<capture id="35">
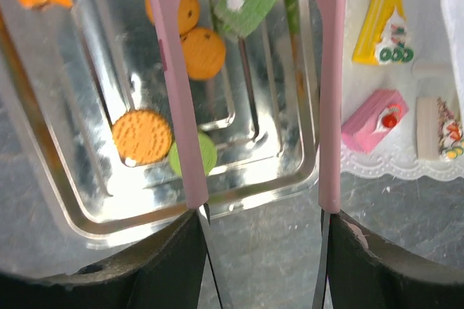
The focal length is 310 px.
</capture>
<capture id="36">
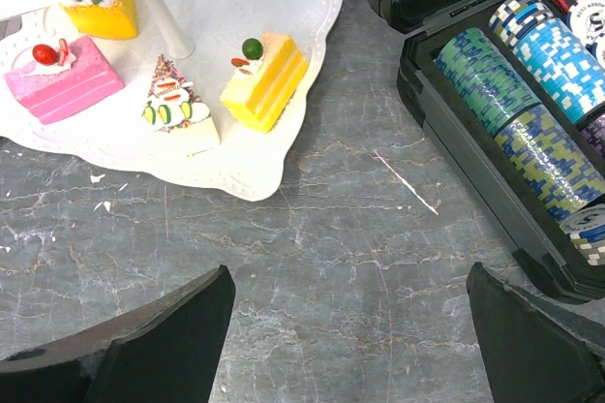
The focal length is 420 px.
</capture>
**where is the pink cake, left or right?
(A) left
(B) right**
(A) left

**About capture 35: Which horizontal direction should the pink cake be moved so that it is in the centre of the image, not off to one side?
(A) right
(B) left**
(B) left

